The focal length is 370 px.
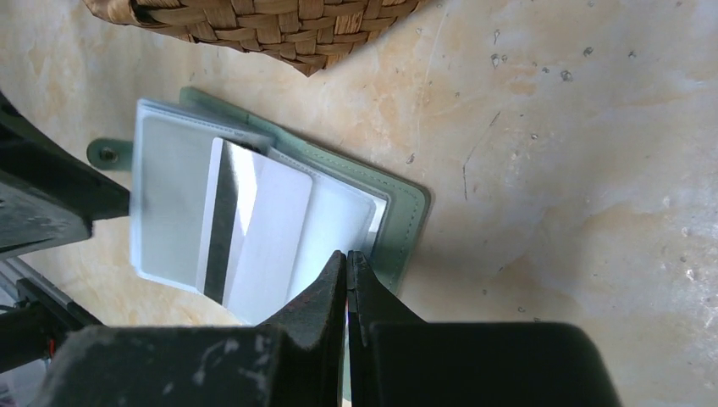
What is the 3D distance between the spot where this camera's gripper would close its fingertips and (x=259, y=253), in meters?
0.050

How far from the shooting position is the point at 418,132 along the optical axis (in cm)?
13.2

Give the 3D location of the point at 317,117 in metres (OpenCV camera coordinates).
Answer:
(-0.018, -0.038, 0.157)

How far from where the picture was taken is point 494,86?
115mm

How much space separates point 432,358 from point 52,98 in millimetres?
429

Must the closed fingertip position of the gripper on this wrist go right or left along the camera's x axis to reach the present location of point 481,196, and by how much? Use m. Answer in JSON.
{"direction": "right", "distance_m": 0.045}

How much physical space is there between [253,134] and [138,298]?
8.32 inches

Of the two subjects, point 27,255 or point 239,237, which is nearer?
point 239,237

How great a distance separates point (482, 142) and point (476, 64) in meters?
0.025

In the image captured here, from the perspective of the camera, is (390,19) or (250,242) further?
(250,242)

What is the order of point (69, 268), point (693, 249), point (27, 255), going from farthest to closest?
1. point (27, 255)
2. point (69, 268)
3. point (693, 249)

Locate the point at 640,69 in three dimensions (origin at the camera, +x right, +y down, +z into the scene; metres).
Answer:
(0.073, -0.036, 0.094)

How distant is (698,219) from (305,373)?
106mm

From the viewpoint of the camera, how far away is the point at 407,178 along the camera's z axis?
13.8 cm

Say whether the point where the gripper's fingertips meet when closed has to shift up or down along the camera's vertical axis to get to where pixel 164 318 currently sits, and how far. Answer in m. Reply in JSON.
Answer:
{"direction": "down", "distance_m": 0.064}

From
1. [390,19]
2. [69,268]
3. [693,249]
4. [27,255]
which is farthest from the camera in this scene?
[27,255]

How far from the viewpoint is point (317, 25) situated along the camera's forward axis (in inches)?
4.41

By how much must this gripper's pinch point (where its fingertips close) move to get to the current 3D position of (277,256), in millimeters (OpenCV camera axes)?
(-34, 3, 21)

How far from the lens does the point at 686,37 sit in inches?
3.48

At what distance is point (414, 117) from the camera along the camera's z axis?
132 mm

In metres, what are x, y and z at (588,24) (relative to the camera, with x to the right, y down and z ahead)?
(0.063, -0.049, 0.099)

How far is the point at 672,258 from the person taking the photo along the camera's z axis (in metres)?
0.097

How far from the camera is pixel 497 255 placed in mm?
123

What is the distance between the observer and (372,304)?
89mm

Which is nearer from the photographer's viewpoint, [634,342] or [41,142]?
[634,342]

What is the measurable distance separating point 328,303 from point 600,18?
0.104 metres

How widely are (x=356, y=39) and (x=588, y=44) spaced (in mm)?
71
